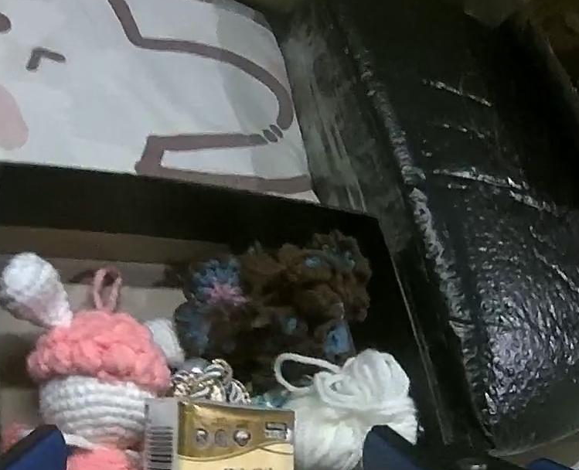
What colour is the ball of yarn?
White or cream
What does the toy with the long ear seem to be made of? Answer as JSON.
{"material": "crocheted yarn"}
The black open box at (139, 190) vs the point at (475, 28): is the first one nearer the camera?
Yes.
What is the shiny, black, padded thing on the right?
It looks like part of a black leather-like seat or sofa.
